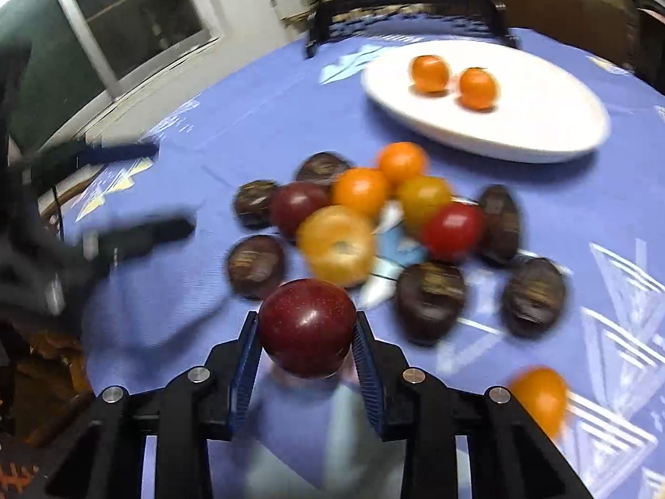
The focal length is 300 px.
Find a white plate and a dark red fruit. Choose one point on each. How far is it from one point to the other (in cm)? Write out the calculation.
White plate: at (545, 130), depth: about 18.8 cm
Dark red fruit: at (306, 326), depth: about 9.9 cm
Difference in the image plane: about 25.5 cm
Depth difference = 18.8 - 9.9 = 8.9 cm
Total distance = sqrt(difference in the image plane^2 + depth difference^2) = sqrt(25.5^2 + 8.9^2) = 27.0 cm
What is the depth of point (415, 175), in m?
0.176
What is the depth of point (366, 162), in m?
0.227
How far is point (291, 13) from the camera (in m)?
1.194
